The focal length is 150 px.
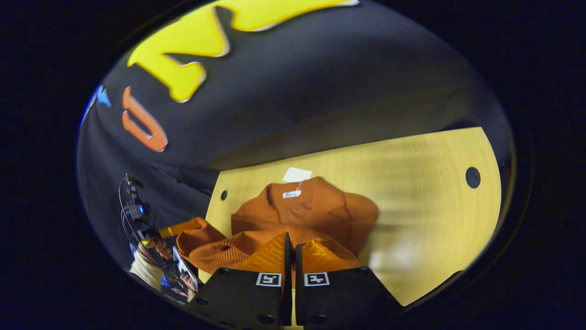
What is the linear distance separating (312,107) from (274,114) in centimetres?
6.1

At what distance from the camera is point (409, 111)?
0.564 ft

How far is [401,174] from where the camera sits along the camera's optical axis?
26.2 cm

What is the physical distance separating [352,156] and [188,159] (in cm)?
53.9

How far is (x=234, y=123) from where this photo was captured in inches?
9.42

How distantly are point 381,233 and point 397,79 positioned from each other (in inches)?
11.79

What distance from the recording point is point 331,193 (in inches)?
12.59

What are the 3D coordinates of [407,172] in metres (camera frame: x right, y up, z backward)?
(0.252, -0.010, -0.255)

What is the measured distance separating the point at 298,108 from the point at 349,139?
0.171 meters

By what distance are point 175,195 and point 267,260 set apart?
100.9 cm

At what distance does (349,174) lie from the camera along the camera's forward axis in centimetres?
34.0

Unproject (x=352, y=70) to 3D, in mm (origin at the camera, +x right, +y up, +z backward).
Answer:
(65, 123, -118)

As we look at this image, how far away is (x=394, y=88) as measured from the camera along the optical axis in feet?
0.421

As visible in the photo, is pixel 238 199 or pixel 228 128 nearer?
pixel 228 128

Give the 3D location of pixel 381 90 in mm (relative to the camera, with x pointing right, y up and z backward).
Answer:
(114, 115, -139)

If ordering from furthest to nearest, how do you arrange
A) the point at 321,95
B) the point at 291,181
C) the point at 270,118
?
the point at 291,181, the point at 270,118, the point at 321,95

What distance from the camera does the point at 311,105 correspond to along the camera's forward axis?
7.53 inches

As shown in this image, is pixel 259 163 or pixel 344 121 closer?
pixel 344 121

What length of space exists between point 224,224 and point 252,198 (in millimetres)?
208

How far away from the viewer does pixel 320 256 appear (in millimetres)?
87

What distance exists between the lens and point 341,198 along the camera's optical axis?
0.301 metres

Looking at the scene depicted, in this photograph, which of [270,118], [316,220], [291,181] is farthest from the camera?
[291,181]

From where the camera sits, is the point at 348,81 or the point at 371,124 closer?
the point at 348,81
